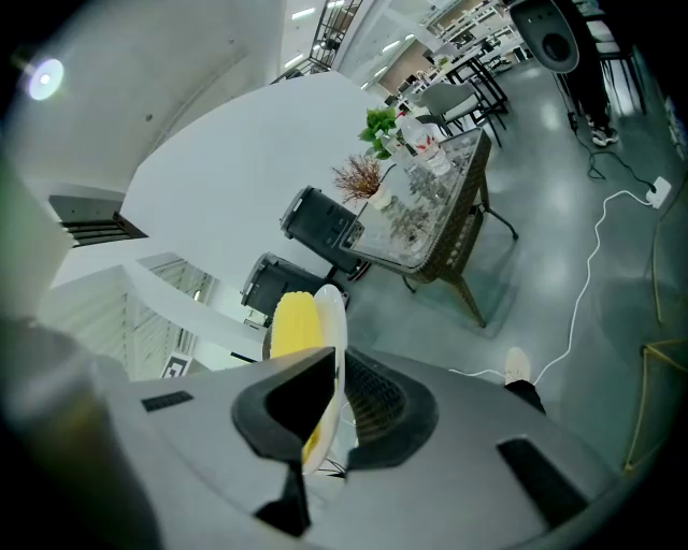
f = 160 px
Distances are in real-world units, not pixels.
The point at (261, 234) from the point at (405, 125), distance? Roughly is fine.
2.0 metres
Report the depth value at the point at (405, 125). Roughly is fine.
0.4 metres
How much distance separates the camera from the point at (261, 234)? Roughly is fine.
1.9 metres
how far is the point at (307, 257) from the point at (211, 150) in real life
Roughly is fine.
2.0 metres
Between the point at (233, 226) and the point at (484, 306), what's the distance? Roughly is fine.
2.5 metres
